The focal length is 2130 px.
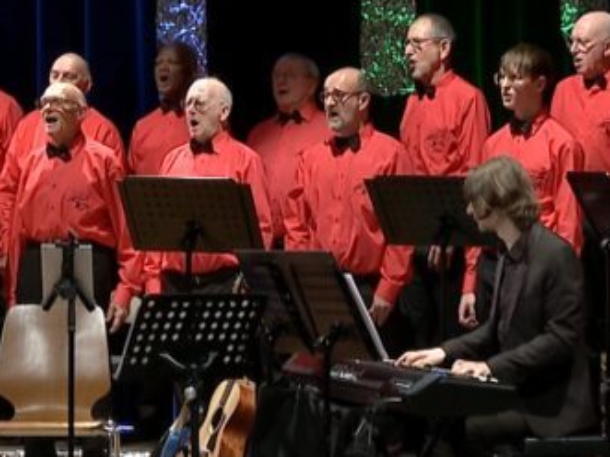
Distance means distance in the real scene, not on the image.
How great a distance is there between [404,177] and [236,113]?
3.39 metres

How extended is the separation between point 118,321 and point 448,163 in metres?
1.68

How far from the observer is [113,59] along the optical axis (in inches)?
441

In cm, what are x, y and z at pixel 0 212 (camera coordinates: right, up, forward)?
(-139, 7, 975)

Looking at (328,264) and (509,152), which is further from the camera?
(509,152)

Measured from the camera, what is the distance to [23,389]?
8391mm

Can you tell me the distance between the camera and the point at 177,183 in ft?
26.0

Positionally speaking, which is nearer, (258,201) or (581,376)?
(581,376)

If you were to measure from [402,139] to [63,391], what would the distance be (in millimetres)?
2390

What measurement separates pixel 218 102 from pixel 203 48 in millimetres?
1227

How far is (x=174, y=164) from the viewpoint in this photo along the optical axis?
32.0ft

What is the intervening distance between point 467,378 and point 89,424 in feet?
6.16

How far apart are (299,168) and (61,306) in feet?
5.45

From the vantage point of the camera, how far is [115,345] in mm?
9983

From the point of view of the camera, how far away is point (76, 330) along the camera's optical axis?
829cm

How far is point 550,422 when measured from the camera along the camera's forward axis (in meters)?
7.31

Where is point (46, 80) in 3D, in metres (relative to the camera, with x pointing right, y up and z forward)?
(-1.35, 0.78, 11.16)

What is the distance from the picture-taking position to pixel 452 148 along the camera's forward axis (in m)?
9.77

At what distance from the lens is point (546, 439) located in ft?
23.7

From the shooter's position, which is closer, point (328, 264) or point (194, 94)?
point (328, 264)

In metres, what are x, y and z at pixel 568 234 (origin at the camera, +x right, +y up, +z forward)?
(1.11, -0.03, 8.98)
